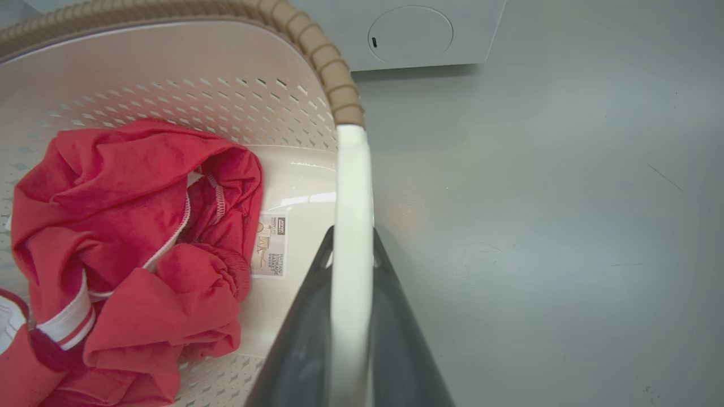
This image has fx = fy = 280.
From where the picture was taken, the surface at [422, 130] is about 218 millimeters away.
